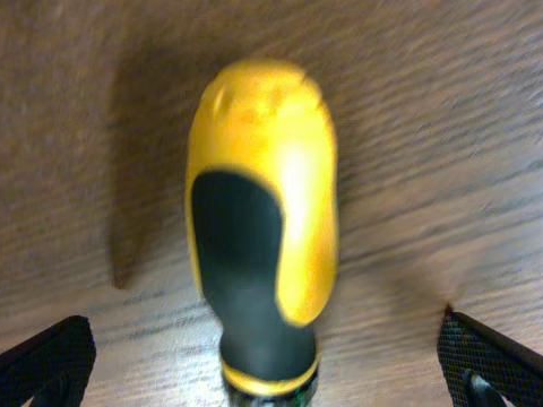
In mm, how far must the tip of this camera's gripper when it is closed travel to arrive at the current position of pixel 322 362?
23

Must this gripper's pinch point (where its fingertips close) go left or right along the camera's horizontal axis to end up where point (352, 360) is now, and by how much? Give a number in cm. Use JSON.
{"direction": "right", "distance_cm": 2.5}

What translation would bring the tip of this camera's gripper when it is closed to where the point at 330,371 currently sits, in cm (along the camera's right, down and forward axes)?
(1.9, 1.5, 1.2)

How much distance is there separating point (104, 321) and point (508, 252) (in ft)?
0.37

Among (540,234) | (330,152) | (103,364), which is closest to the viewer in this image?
(330,152)

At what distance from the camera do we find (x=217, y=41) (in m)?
0.08

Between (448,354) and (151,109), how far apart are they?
0.10m

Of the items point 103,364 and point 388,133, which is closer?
point 388,133

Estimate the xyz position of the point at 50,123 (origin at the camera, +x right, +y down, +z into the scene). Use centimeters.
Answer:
(-5.6, -2.0, 9.2)

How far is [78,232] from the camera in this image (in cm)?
10.2

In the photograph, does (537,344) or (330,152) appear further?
(537,344)

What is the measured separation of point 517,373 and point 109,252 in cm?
10.0

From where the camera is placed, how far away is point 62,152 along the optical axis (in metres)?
0.10

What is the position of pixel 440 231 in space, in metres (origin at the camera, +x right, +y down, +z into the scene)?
(0.041, 0.007, 0.089)

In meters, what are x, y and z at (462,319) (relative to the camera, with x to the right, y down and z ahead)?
(0.045, 0.028, 0.087)

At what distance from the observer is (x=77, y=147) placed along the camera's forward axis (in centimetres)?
9.4

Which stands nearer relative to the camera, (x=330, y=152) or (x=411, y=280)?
(x=330, y=152)

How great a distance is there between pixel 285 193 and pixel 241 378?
0.05 meters

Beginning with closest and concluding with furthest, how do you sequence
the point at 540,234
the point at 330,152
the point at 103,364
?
the point at 330,152
the point at 540,234
the point at 103,364

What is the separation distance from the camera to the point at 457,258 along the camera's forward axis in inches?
3.55

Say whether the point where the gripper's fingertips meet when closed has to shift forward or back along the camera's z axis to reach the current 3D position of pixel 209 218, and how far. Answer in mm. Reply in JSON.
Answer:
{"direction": "back", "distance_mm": 32}

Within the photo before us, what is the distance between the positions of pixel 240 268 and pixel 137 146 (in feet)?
0.15

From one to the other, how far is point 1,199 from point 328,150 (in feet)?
0.31

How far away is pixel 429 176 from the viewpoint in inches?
3.33

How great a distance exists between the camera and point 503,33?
0.07 metres

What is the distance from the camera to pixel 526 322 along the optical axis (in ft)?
0.31

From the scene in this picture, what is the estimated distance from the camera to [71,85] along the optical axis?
0.09 metres
